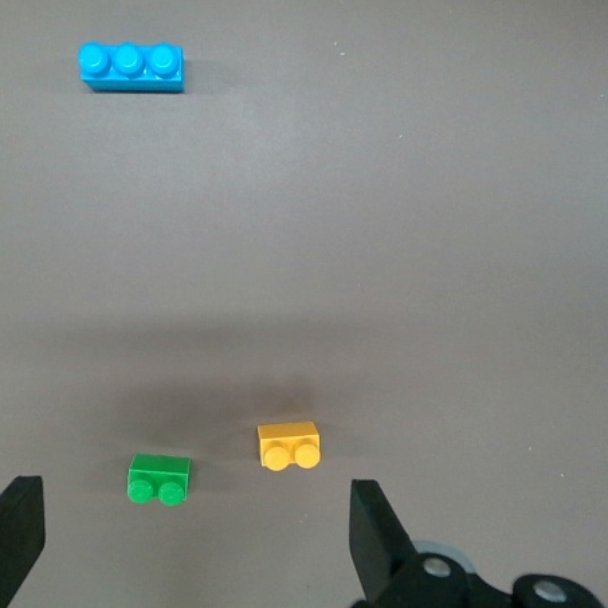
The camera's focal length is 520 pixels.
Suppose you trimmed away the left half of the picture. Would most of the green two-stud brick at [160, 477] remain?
No.
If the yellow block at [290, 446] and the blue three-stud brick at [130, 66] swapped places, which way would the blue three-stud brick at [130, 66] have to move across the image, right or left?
Right.
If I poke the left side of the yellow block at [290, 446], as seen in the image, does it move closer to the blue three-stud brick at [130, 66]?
No.
